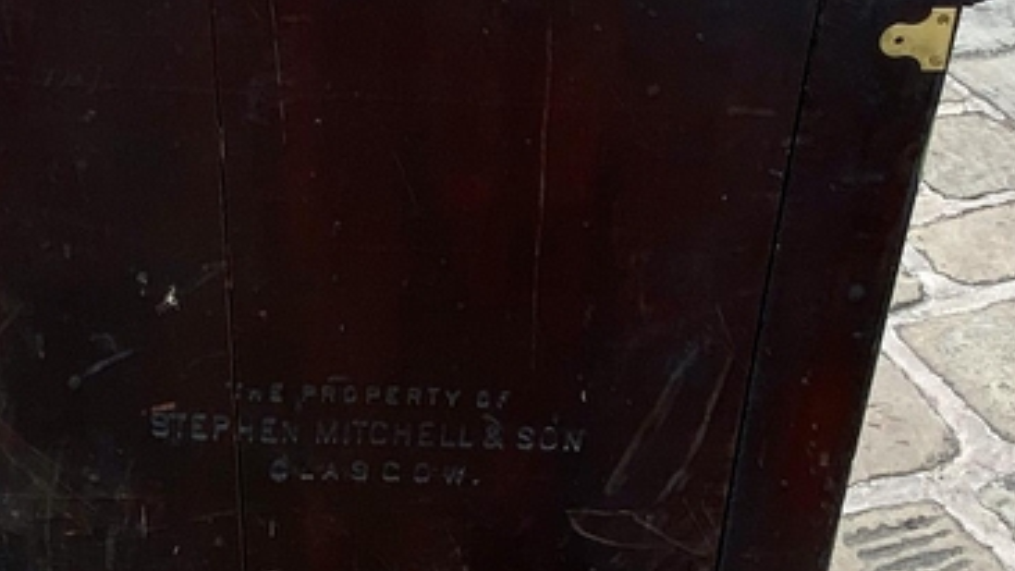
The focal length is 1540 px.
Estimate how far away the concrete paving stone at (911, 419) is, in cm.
261.5
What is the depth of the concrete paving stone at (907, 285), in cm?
293.5
